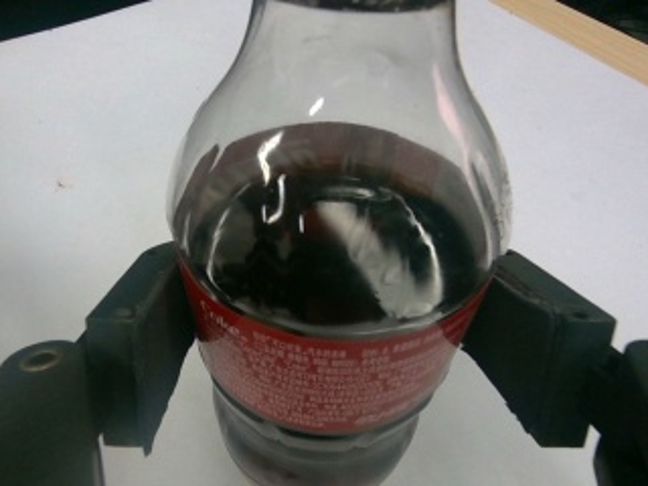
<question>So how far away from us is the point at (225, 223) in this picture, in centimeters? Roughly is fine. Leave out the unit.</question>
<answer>7</answer>
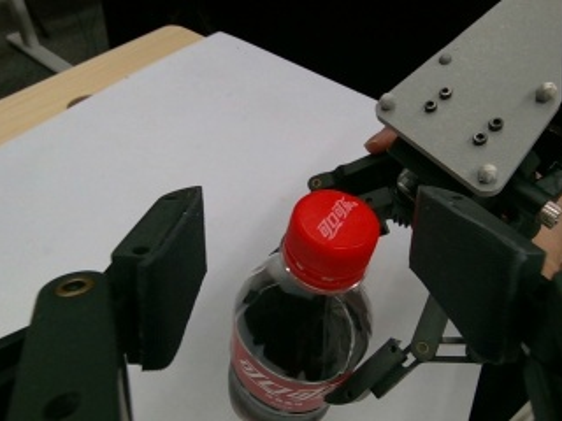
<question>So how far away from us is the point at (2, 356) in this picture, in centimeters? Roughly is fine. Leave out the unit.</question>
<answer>6</answer>
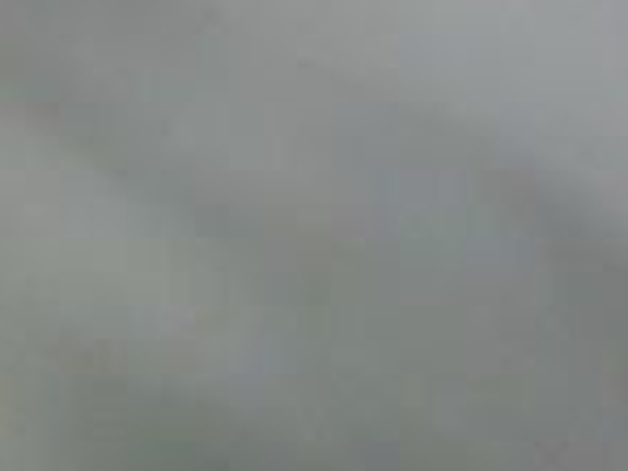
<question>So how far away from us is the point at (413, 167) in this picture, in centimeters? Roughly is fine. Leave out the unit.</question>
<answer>16</answer>
